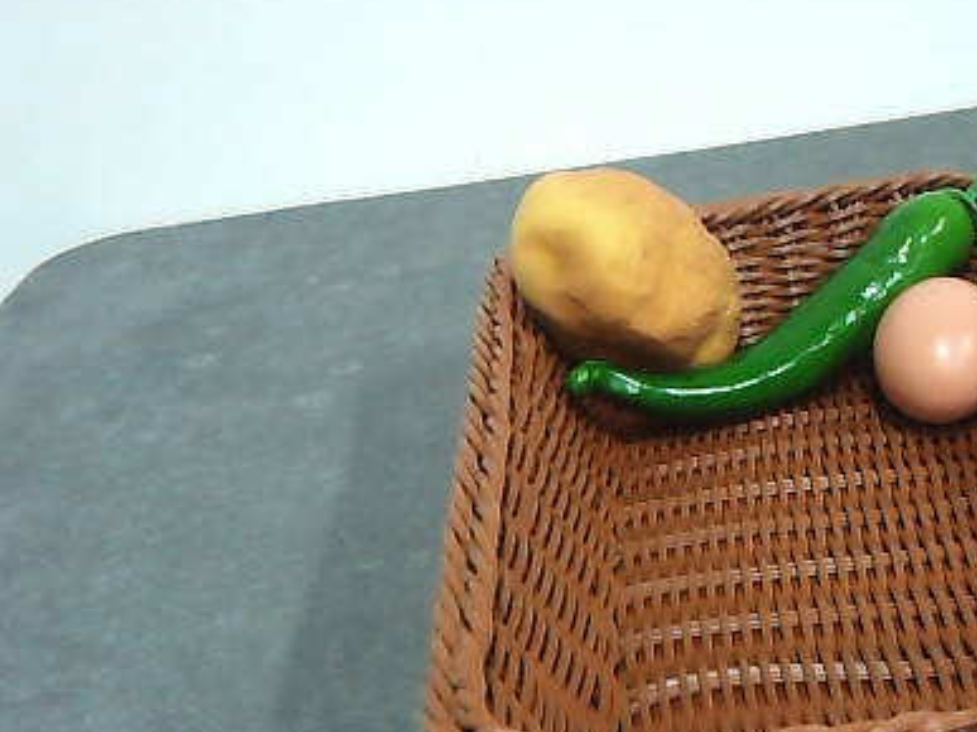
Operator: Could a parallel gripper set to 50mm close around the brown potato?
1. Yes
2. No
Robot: 2
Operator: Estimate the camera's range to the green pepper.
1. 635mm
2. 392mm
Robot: 2
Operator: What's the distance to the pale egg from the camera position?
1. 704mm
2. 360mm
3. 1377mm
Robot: 2
